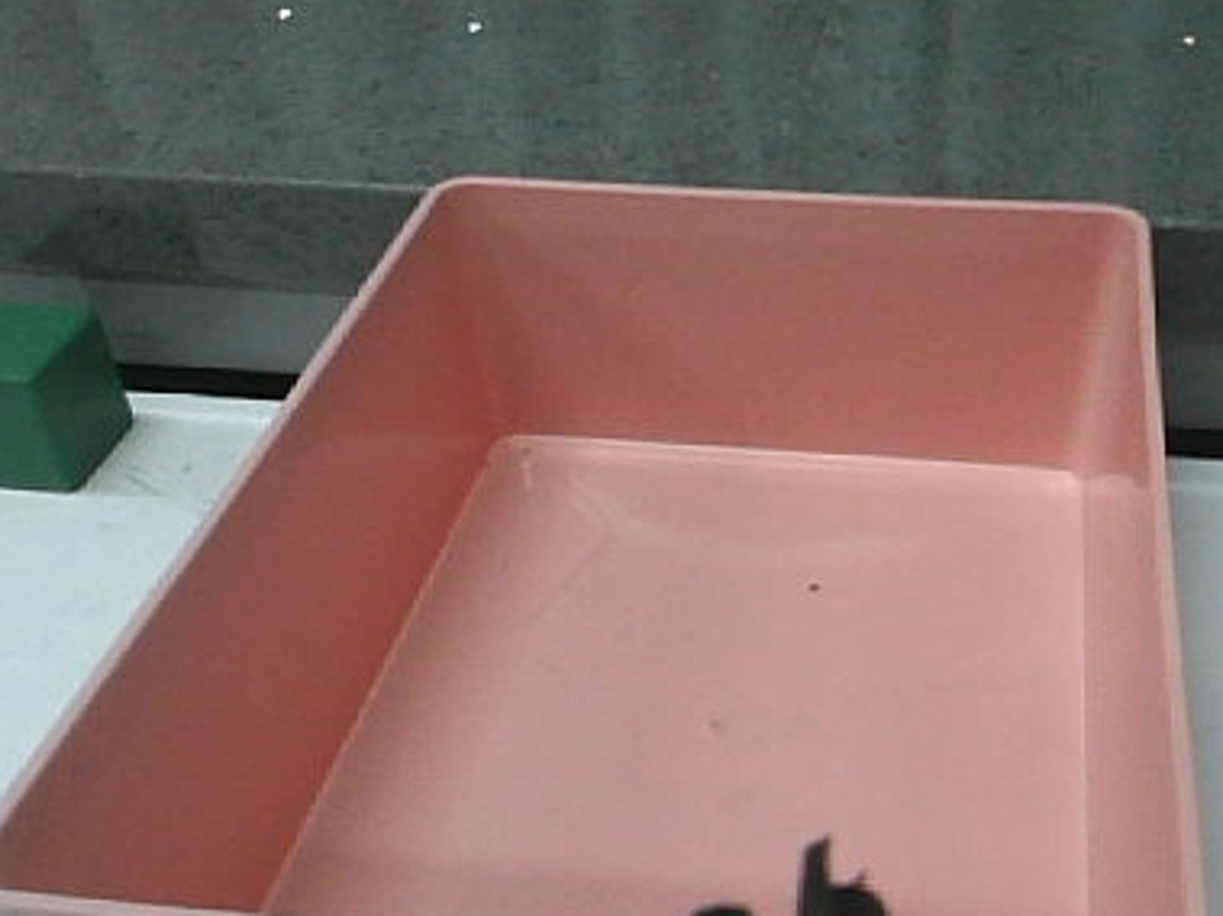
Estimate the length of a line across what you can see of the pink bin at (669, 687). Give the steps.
True span ≈ 24.0 cm
Edges: (89, 684), (1183, 690)
Span in the image = √((1183 - 89)² + (690 - 684)²) = 1094 px
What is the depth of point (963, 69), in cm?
62.9
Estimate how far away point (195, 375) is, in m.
0.64
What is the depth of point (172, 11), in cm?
68.7
